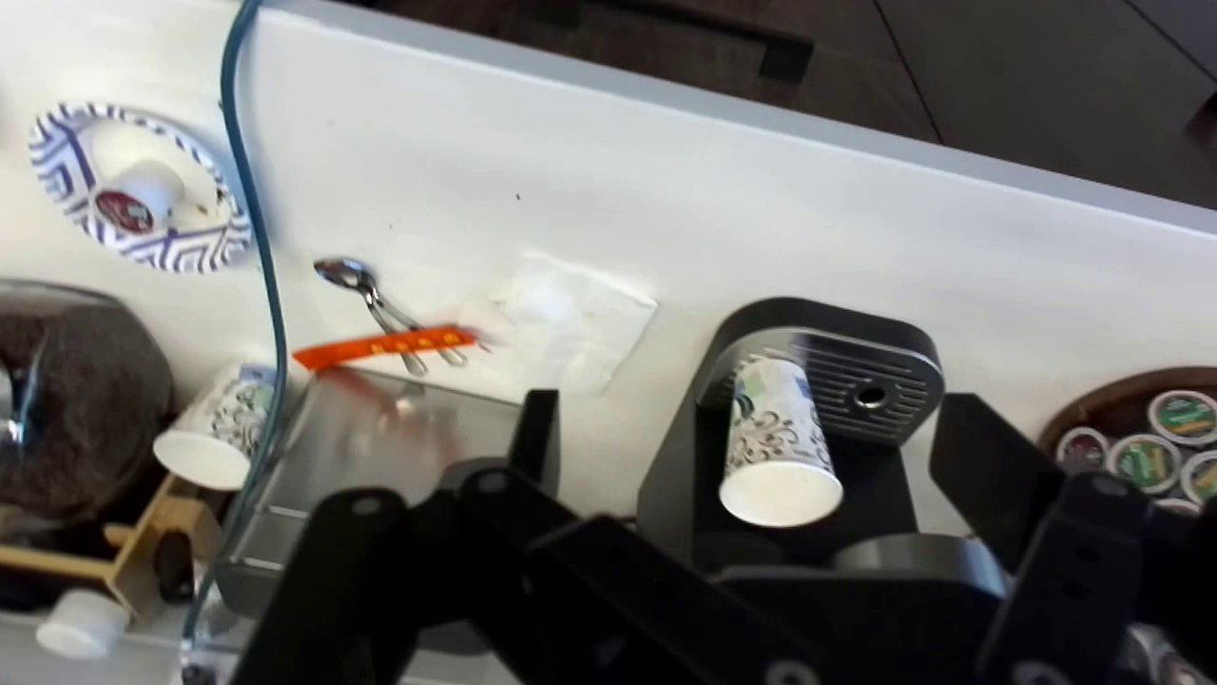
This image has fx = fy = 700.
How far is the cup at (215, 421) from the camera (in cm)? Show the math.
Real span ≈ 11.7 cm
Opposite edges: (191, 481), (239, 363)
Span in pixels = √((239 - 191)² + (481 - 363)²) = 127 px
Distance = focal length · real span / span in pixels = 700 · 11.7 / 127 = 64.5 cm
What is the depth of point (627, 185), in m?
0.53
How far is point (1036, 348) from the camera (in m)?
0.60
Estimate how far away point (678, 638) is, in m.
0.07
